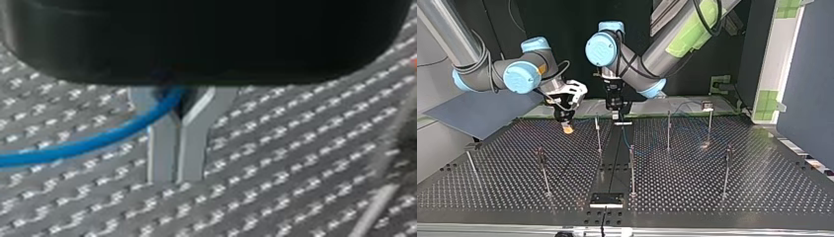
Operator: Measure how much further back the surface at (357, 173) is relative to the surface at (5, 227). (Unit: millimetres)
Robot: About 90 mm.
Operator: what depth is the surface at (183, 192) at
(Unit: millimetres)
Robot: Its depth is about 398 mm.
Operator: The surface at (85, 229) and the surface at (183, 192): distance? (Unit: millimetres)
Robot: Straight line: 66 mm.
